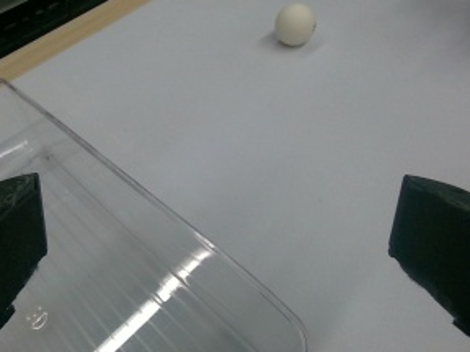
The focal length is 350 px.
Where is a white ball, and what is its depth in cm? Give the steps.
Location: (294, 22)
Opposite edges: (295, 4), (295, 44)
Apparent size = 44 − 4 = 40 px
True size ≈ 3.9 cm
Distance = focal length × true size / apparent size = 350 × 3.9 / 40 = 34.1 cm
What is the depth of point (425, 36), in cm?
35.2
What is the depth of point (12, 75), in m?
0.434
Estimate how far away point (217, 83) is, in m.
0.346
